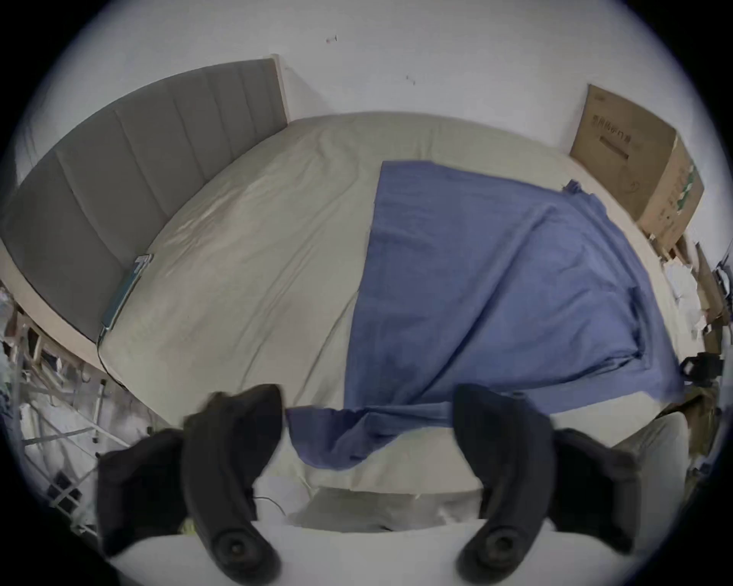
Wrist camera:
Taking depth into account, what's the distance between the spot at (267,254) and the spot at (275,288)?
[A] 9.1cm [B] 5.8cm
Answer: B
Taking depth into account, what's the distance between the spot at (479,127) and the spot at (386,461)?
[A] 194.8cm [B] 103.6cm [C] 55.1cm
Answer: B
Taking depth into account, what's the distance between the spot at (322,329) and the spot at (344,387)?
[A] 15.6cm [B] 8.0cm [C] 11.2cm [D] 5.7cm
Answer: D
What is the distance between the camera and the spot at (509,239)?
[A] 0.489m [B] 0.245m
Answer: B
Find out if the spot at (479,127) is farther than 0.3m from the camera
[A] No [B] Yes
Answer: B
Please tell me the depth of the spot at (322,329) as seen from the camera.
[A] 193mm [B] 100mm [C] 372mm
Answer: A
